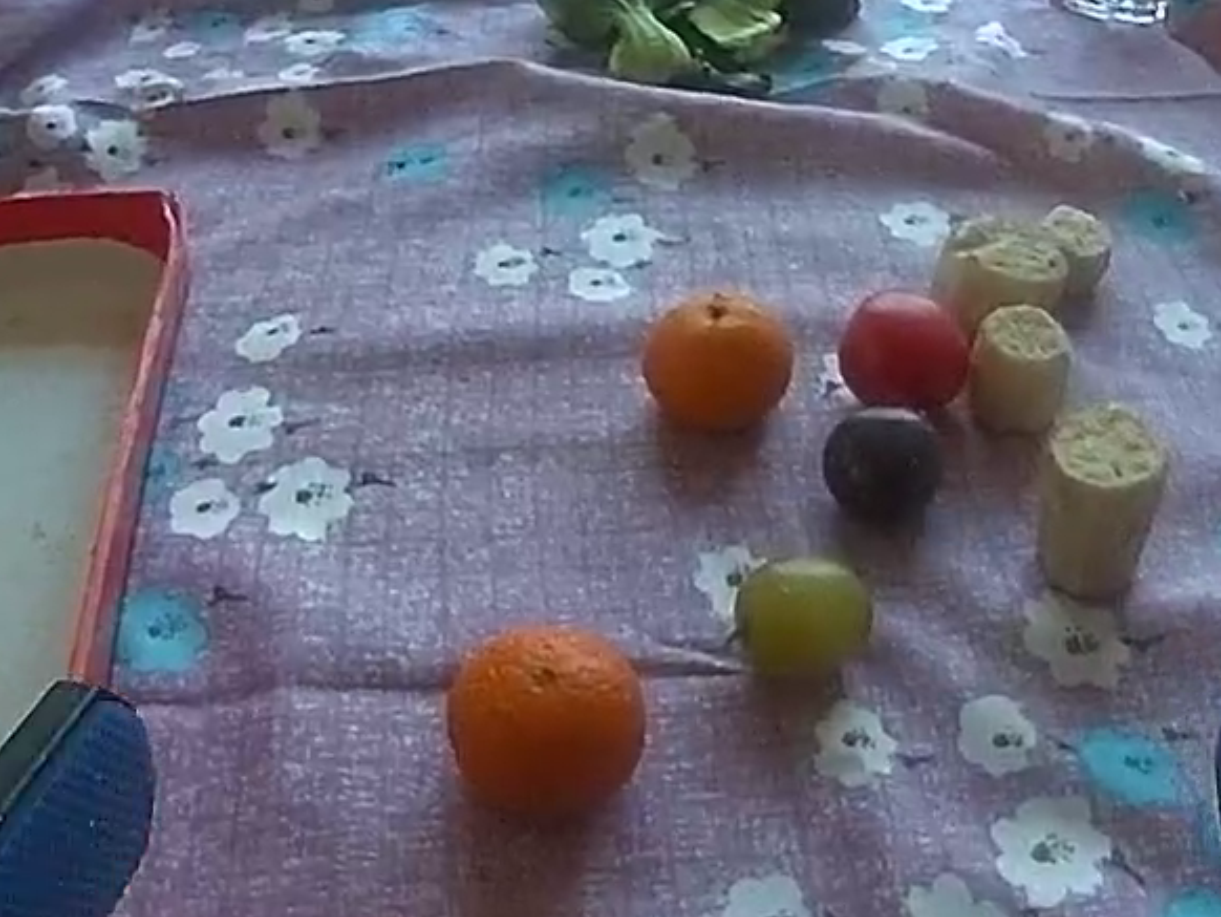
(1) Looking at the orange @ (546,712), how wide is it? No need to be exact.
Solution: around 4 cm
(2) Need depth of the green fruit @ (802,607) from the camera. No need to be exact.
Solution: around 25 cm
